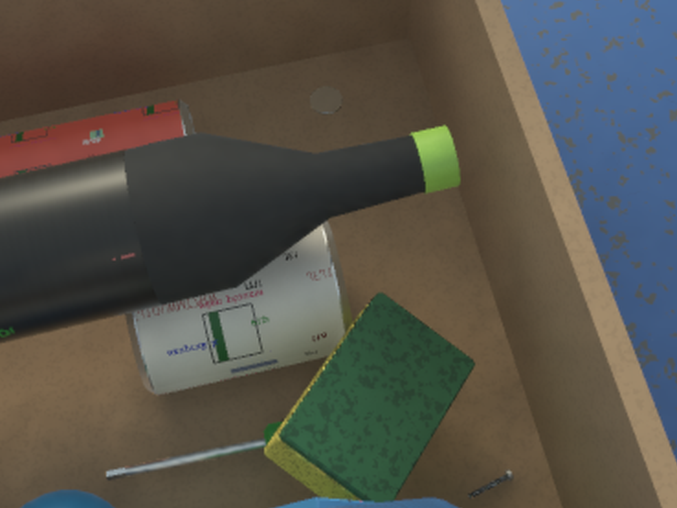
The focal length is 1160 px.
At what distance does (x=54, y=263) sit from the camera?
51.4cm

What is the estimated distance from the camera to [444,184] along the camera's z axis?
1.811 ft

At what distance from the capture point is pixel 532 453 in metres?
0.611

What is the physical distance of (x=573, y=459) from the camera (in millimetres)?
550

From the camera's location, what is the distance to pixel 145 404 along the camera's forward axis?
630 millimetres

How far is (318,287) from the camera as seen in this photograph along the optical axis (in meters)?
0.580

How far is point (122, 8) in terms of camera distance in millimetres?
648

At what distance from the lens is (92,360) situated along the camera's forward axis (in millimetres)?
643

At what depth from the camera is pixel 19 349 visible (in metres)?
0.647
